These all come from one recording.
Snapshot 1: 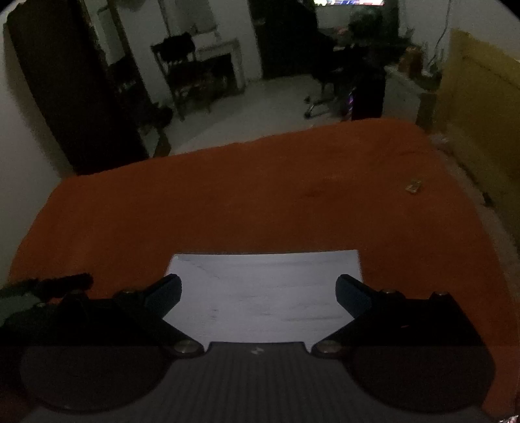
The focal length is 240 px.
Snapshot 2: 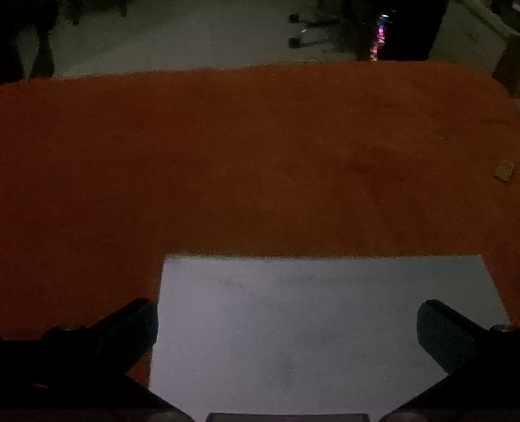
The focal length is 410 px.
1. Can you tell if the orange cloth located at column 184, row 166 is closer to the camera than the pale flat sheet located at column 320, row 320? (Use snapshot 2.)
No.
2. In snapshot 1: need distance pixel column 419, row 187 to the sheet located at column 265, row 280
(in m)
0.562 m or so.
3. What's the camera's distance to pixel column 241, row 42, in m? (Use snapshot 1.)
Depth: 2.521 m.
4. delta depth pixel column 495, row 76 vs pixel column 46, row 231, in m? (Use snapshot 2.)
My estimate is 0.480 m.
